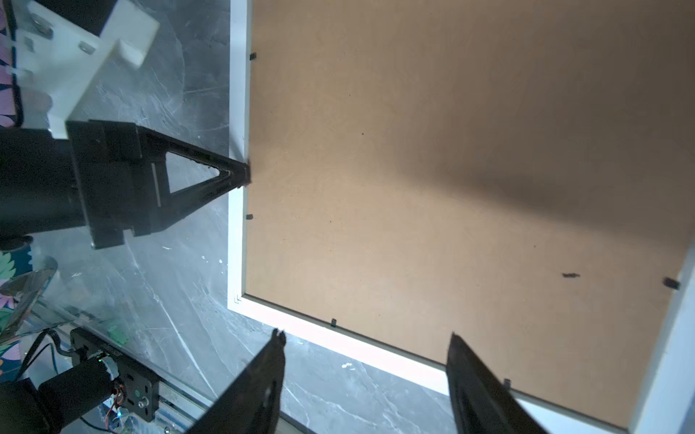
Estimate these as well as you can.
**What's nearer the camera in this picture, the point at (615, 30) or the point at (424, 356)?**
Closer: the point at (615, 30)

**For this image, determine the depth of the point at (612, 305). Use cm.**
Its depth is about 15.6 centimeters.

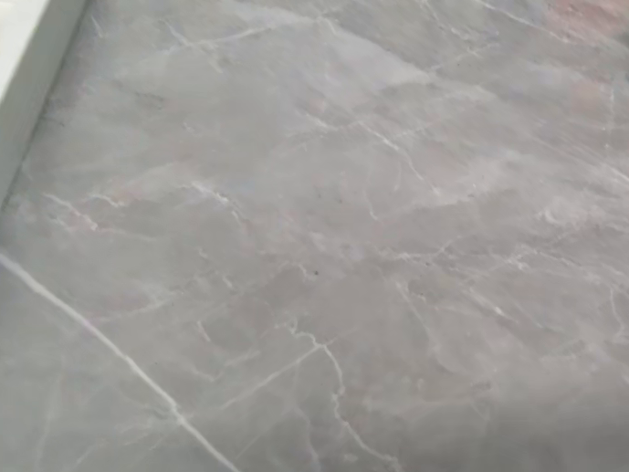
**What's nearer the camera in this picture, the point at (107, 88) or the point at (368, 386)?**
Closer: the point at (368, 386)

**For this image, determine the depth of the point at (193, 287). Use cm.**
Its depth is about 24.0 centimeters.

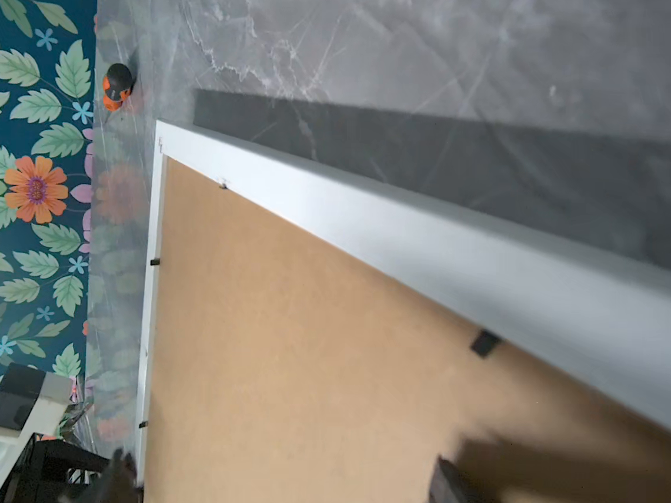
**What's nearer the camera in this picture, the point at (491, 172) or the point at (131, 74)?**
Closer: the point at (491, 172)

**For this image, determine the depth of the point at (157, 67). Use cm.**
Its depth is about 31.9 centimeters.

